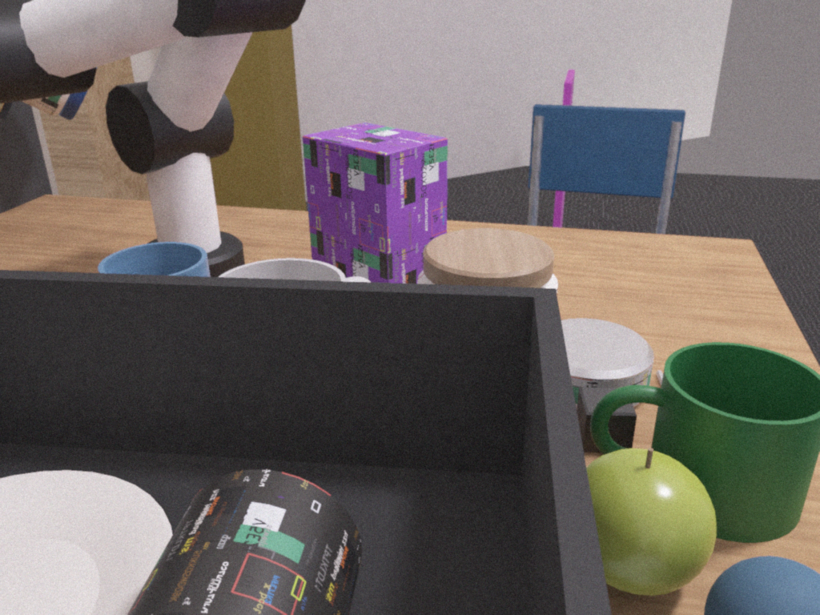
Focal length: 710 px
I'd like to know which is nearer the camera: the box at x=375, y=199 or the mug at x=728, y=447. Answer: the mug
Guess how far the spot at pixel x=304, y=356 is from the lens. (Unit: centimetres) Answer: around 40.5 cm
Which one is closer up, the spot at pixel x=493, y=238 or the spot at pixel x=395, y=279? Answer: the spot at pixel x=493, y=238
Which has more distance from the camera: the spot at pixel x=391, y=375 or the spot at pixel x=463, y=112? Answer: the spot at pixel x=463, y=112
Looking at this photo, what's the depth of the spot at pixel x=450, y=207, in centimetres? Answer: around 395.8 cm
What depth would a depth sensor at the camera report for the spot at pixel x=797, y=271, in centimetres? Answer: around 308.6 cm
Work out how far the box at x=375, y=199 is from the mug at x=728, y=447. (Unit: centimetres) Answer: around 27.2 cm
